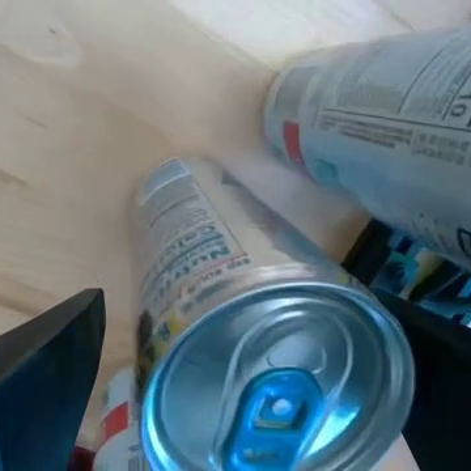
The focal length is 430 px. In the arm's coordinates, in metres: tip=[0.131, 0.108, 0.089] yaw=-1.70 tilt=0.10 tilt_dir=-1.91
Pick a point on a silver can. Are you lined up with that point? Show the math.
Silver can: at (274, 373)
Going straight down, the gripper lands at: (241, 307)
Gap right in the picture ≈ 0.000 m
Gap up in the picture ≈ 0.006 m, after correcting for the viewing angle (in raw pixels, the point is below the landing spot)
Picture right, in the arm's axes = (cos(yaw), sin(yaw)) = (cos(-1.70), sin(-1.70)) = (-0.129, -0.992)
Picture up, in the arm's axes = (-sin(yaw), cos(yaw)) = (0.992, -0.129)
Move = gap right × picture right + gap up × picture up = 0.000 × (-0.129, -0.992) + 0.006 × (0.992, -0.129) = (0.006, -0.001) m
New position = tip + move = (0.131, 0.108) + (0.006, -0.001) = (0.137, 0.107) m
Distance to move = √(0.006² + (-0.001)²) = 0.006 m
Lined up (within 0.02 m)? 0.006 < 0.02, so yes
